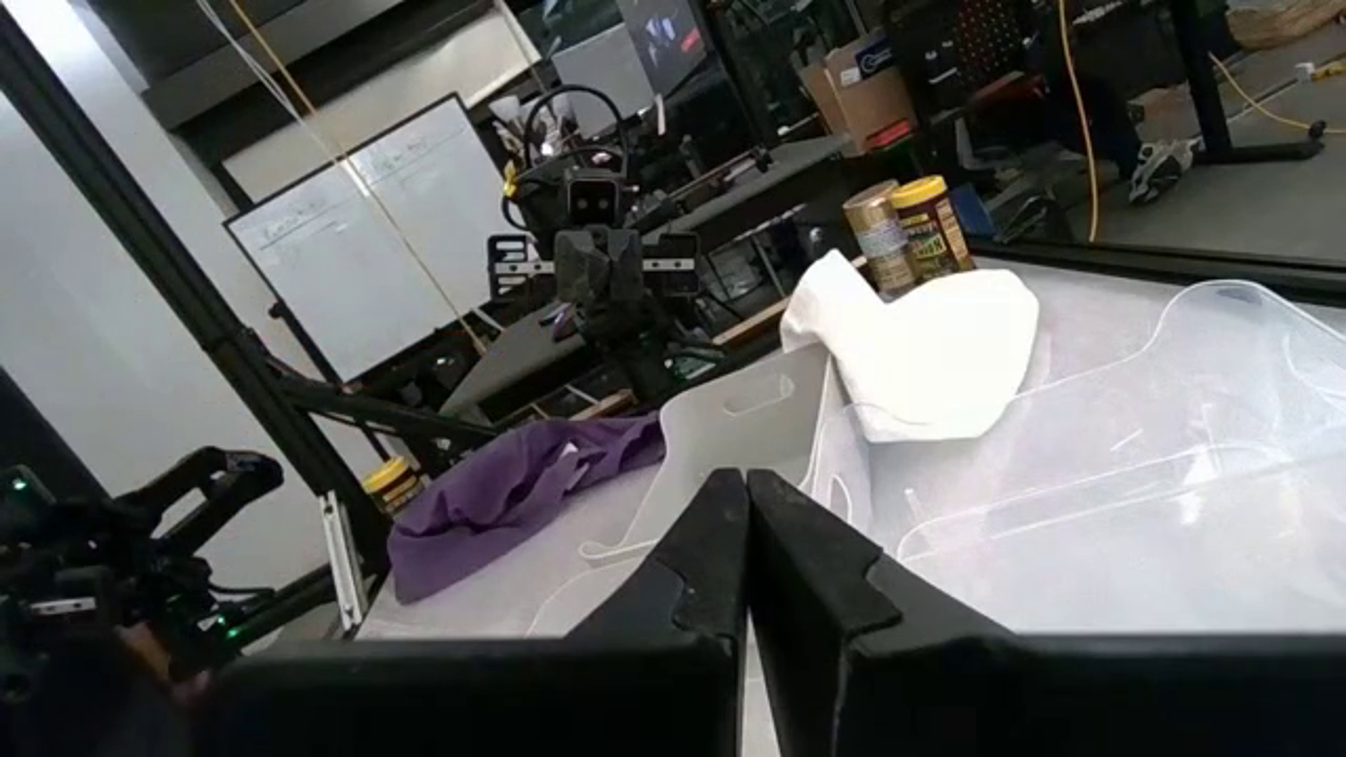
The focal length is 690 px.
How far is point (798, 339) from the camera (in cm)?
47.8
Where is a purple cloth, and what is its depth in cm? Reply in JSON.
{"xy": [493, 501], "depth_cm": 66.6}
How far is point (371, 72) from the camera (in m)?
3.408
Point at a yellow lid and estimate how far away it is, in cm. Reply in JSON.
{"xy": [928, 188], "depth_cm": 62.7}
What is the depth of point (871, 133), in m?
2.434
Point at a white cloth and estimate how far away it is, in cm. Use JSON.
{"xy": [932, 350], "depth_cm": 46.9}
